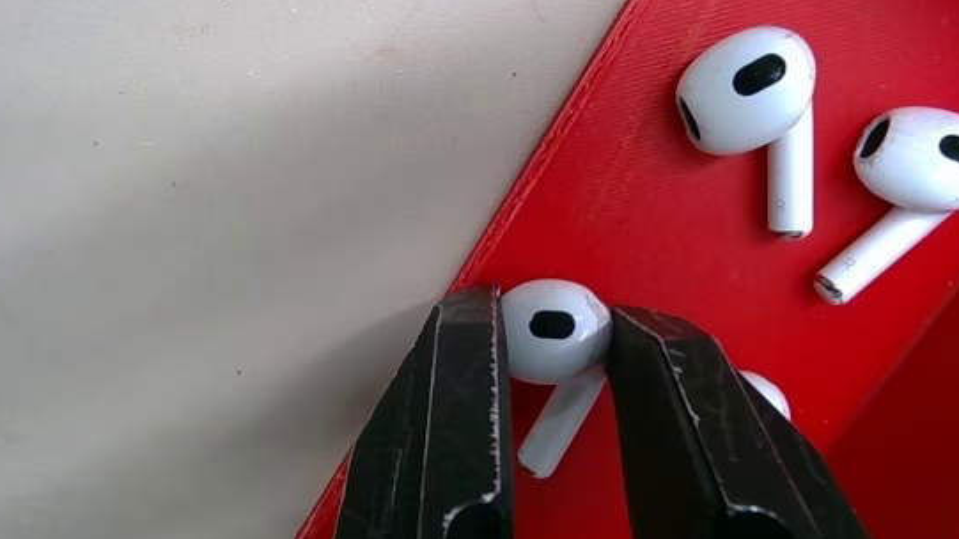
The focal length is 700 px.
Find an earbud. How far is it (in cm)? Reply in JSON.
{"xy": [931, 162], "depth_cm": 9.6}
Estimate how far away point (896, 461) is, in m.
0.108
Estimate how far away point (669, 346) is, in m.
0.082
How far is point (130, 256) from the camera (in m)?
0.103
